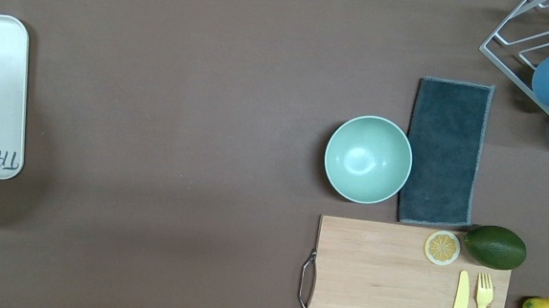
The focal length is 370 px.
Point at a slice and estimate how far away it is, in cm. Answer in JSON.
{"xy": [441, 248], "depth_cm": 61.2}
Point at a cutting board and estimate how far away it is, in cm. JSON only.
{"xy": [375, 276], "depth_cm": 61.9}
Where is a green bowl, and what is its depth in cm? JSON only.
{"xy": [369, 155], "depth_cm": 60.1}
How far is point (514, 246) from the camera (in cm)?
55.1
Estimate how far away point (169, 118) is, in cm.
61.0
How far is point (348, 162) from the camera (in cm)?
60.3
